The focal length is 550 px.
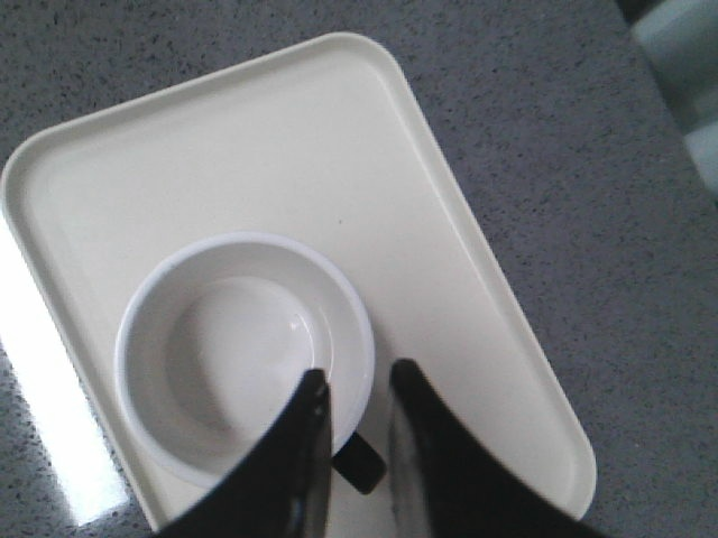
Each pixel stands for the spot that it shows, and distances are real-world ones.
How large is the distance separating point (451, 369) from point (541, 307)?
7.0 cm

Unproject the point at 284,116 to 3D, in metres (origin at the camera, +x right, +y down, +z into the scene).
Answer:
(-0.041, -0.080, 0.316)

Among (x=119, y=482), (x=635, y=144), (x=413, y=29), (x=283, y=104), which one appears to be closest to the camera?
(x=119, y=482)

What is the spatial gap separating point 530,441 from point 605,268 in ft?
0.39

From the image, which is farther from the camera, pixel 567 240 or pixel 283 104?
pixel 567 240

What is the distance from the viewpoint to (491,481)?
0.235ft

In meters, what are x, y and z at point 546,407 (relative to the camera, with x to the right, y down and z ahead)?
(0.110, 0.087, 0.319)

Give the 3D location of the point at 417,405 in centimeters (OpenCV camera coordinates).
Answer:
(1.1, 2.5, 9.3)

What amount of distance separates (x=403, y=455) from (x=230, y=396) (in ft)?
0.65

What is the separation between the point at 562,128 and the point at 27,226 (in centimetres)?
31.5

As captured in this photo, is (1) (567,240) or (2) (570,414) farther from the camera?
(1) (567,240)

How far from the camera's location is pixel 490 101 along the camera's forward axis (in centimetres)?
35.2

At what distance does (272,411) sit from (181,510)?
2.40 inches

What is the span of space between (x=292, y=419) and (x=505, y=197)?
0.28m

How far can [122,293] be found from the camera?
277 mm

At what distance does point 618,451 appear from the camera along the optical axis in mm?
331

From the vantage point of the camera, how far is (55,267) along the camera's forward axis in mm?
272

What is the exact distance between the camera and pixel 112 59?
300 mm

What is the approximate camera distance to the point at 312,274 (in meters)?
0.22

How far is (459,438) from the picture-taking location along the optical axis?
0.272ft

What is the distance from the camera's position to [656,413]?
1.120 ft

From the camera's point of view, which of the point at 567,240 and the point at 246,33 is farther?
the point at 567,240

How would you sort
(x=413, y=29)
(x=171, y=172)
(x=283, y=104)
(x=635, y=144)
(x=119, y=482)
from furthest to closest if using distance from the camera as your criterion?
1. (x=635, y=144)
2. (x=413, y=29)
3. (x=283, y=104)
4. (x=171, y=172)
5. (x=119, y=482)
